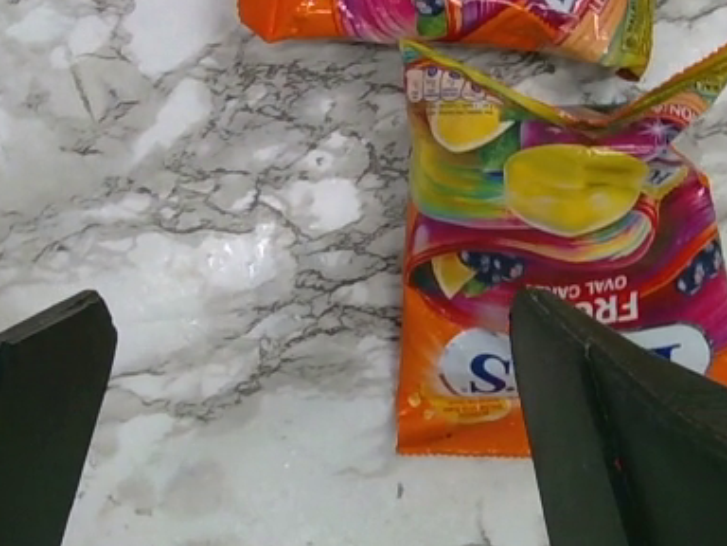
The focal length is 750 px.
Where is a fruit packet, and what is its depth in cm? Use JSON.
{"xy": [576, 203], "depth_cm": 23.8}
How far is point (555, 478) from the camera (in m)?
0.12
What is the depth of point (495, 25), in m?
0.27
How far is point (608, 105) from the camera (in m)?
0.30
